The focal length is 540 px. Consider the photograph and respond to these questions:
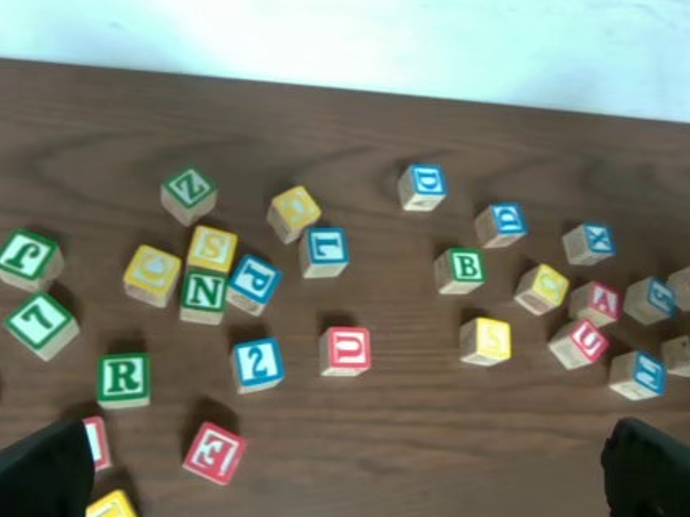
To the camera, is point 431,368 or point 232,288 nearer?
point 232,288

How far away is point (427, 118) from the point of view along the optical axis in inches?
21.22

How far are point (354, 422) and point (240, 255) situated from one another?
0.510 ft

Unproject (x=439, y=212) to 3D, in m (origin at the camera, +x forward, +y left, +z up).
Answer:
(0.497, -0.087, 0.043)

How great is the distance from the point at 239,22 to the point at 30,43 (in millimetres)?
168

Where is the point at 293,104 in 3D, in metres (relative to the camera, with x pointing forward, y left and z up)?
(0.495, 0.048, 0.143)

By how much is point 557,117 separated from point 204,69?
1.263ft

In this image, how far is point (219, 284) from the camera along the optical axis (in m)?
0.38

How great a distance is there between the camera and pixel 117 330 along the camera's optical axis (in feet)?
1.22

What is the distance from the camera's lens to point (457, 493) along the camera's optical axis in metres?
0.40

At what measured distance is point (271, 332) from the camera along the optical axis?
15.98 inches

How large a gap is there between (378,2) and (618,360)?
377mm

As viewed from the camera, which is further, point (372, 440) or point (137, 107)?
point (137, 107)

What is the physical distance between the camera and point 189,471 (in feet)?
1.16

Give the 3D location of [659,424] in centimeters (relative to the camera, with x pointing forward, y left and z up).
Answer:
(48.0, -28.5, -15.1)

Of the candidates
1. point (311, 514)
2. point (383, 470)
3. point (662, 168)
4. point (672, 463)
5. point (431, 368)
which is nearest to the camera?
point (672, 463)

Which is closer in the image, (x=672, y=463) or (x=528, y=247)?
(x=672, y=463)

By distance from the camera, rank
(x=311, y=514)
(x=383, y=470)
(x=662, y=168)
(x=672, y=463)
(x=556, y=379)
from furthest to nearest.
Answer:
1. (x=662, y=168)
2. (x=556, y=379)
3. (x=383, y=470)
4. (x=311, y=514)
5. (x=672, y=463)

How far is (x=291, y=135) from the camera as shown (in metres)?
0.48

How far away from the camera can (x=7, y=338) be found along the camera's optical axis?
350mm

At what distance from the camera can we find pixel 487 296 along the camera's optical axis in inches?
18.80

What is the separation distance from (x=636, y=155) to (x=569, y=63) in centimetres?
15.9

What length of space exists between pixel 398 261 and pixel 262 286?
0.435 feet
